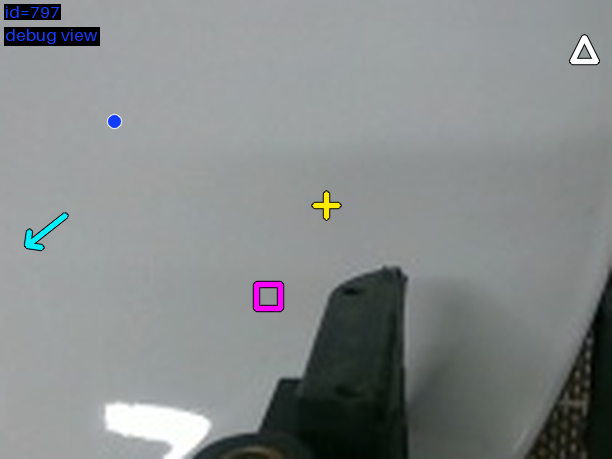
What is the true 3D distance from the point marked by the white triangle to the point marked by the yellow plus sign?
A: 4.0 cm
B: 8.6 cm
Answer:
A
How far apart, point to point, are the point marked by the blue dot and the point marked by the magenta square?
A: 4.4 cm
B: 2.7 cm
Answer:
A
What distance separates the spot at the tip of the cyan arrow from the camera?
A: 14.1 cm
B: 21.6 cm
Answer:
A
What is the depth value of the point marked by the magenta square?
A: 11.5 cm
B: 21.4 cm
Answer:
A
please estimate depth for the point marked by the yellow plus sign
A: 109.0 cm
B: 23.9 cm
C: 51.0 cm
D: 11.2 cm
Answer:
D
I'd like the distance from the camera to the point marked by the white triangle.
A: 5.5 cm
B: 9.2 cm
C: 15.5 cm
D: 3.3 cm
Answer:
B
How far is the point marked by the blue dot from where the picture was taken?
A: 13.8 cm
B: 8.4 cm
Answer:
A
